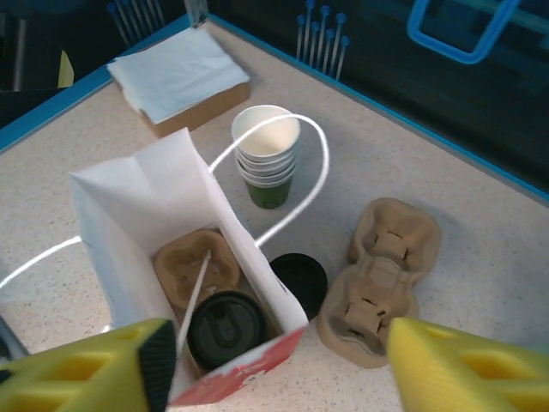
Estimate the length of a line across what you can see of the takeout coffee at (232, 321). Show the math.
Actual span ≈ 8.6 cm
Endpoints: (189, 345), (260, 306)
Span in the image = sqrt((260 - 189)^2 + (345 - 306)^2) = 81 px
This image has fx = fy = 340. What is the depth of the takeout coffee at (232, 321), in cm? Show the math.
Distance from the camera = focal length * actual span / span in the image = 340 * 8.6 / 81 = 36.1 cm
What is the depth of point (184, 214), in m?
0.432
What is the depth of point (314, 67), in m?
0.758
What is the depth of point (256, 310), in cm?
37.2
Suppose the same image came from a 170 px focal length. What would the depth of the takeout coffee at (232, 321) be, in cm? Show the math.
Distance from the camera = focal length * actual span / span in the image = 170 * 8.6 / 81 = 18.0 cm
